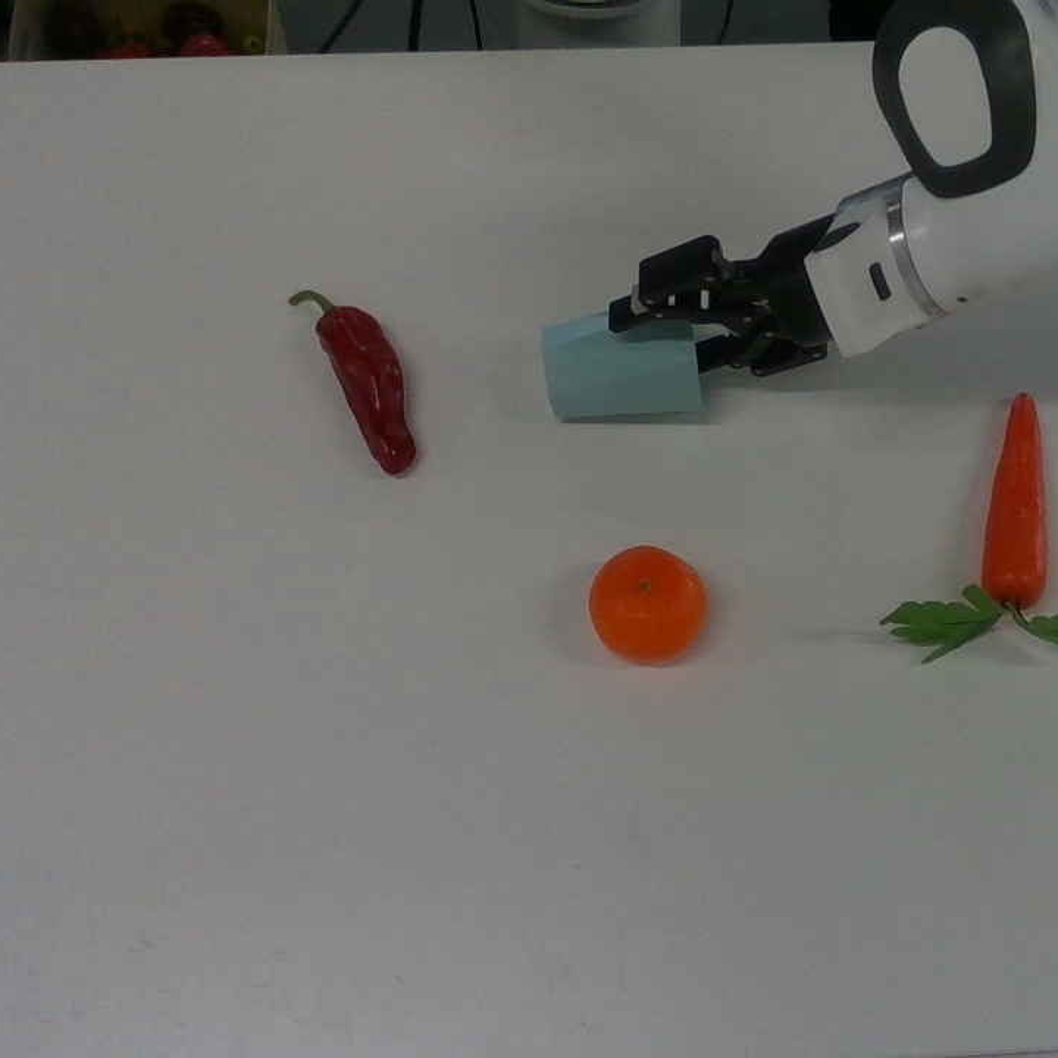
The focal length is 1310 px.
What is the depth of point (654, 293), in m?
0.828
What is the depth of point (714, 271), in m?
0.801
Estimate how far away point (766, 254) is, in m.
0.817
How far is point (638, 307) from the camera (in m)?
0.855
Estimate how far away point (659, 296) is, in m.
0.830
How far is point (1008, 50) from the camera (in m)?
0.680
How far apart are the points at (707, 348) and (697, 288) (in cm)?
8.9
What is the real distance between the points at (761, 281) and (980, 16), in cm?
20.5
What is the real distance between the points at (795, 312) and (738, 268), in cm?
5.0
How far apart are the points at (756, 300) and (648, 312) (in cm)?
7.3
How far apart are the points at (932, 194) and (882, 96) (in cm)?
6.1
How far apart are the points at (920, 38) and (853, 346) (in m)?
0.166
